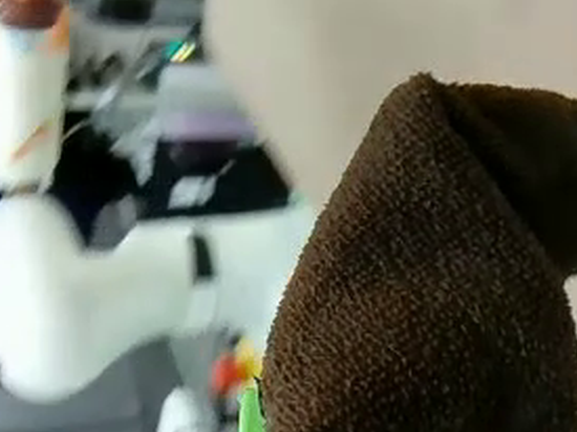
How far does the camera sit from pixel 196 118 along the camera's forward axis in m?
2.48

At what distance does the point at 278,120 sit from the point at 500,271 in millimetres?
569

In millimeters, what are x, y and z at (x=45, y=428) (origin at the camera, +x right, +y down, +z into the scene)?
(-1048, 924, 3109)

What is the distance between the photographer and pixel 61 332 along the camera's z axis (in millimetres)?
648

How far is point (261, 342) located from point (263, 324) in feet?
0.10

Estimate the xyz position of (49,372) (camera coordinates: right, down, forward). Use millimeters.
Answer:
(-210, 138, 641)

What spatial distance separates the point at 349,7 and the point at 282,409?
1.596 ft

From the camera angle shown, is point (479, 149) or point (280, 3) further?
point (280, 3)

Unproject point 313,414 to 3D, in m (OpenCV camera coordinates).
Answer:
(0.004, 0.031, 0.116)

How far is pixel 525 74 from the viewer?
1.323 feet

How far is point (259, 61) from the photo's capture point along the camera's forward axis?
71.1 cm

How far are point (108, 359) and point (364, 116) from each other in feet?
1.07

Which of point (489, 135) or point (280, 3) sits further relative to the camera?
point (280, 3)

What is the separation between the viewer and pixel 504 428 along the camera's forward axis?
121mm

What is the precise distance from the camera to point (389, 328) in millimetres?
119

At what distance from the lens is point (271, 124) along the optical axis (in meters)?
0.69

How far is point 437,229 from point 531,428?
38 mm

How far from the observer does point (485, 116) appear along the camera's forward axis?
0.433 feet

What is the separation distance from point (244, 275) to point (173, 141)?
1.77 m

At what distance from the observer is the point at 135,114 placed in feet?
7.81
